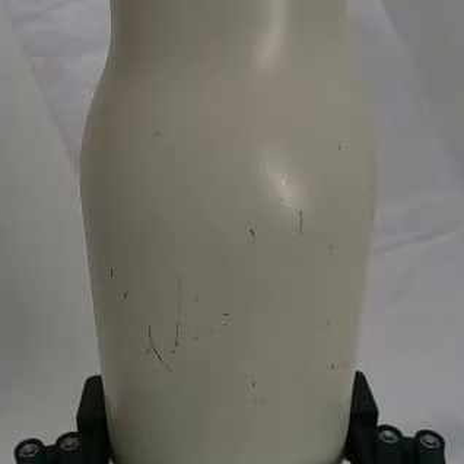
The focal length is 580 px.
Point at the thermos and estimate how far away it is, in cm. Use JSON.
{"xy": [228, 225], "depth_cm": 11.1}
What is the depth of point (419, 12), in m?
0.723
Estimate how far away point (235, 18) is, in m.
0.102
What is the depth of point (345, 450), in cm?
15.5
